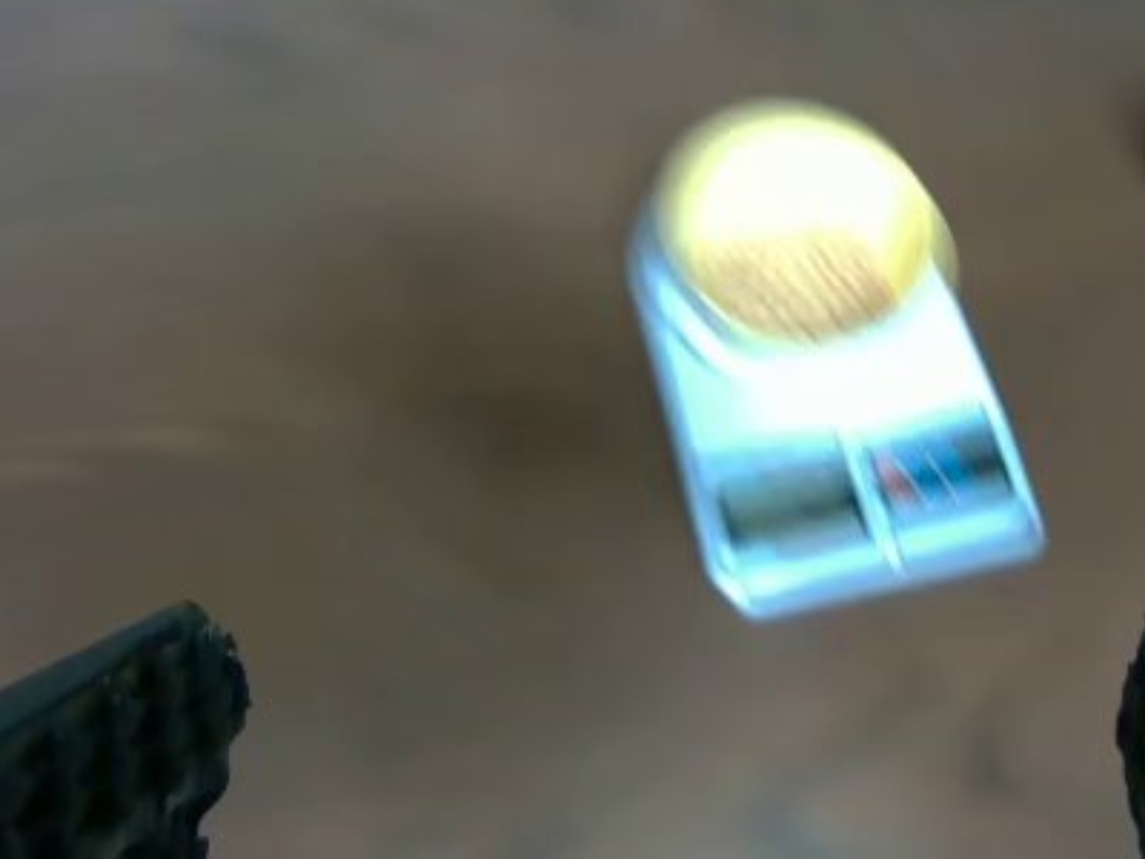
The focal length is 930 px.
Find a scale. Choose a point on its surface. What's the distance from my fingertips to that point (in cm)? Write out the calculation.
Where the fingertips would meet: pixel (682, 674), depth ≈ 9.5 cm
Scale: pixel (860, 496), depth ≈ 42.9 cm
Forward = object depth - fingertip depth = 42.9 - 9.5 = 33.4 cm
Right of the fingertips ≈ 7.8 cm
Down from the fingertips ≈ 3.6 cm
Straight-line distance = sqrt(forward^2 + right^2 + down^2) = sqrt(33.4^2 + 7.8^2 + 3.6^2) = 34.5 cm
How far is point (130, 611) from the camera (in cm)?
39.3
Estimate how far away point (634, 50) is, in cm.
58.3
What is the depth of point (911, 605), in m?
0.43
